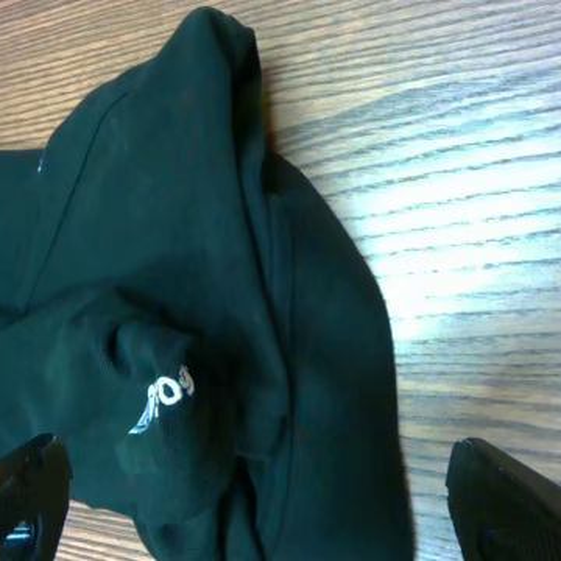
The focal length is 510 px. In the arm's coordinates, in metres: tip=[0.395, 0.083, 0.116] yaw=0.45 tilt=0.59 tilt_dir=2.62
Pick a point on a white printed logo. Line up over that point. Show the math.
White printed logo: at (165, 388)
Going straight down, the gripper lands at: (358, 381)
Error right in the picture ≈ -0.056 m
Error up in the picture ≈ 0.001 m
Picture right, in the arm's axes = (cos(yaw), sin(yaw)) = (cos(0.45), sin(0.45)) = (0.900, 0.435)
Picture up, in the arm's axes = (-sin(yaw), cos(yaw)) = (-0.435, 0.900)
Move = error right * picture right + error up * picture up = -0.056 * (0.900, 0.435) + 0.001 * (-0.435, 0.900) = (-0.051, -0.023) m
New position = tip + move = (0.395, 0.083) + (-0.051, -0.023) = (0.344, 0.060) m
Distance to move = sqrt((-0.051)^2 + (-0.023)^2) = 0.056 m
Lined up already (within 0.02 m)? 0.056 >= 0.02, so no
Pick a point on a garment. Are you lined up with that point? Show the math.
Garment: at (103, 290)
Going straight down, the gripper lands at: (358, 381)
Error right in the picture ≈ -0.111 m
Error up in the picture ≈ 0.036 m
Picture right, in the arm's axes = (cos(yaw), sin(yaw)) = (cos(0.45), sin(0.45)) = (0.900, 0.435)
Picture up, in the arm's axes = (-sin(yaw), cos(yaw)) = (-0.435, 0.900)
Move = error right * picture right + error up * picture up = -0.111 * (0.900, 0.435) + 0.036 * (-0.435, 0.900) = (-0.116, -0.016) m
New position = tip + move = (0.395, 0.083) + (-0.116, -0.016) = (0.279, 0.067) m
Distance to move = sqrt((-0.116)^2 + (-0.016)^2) = 0.117 m
Lined up (within 0.02 m)? 0.117 >= 0.02, so no
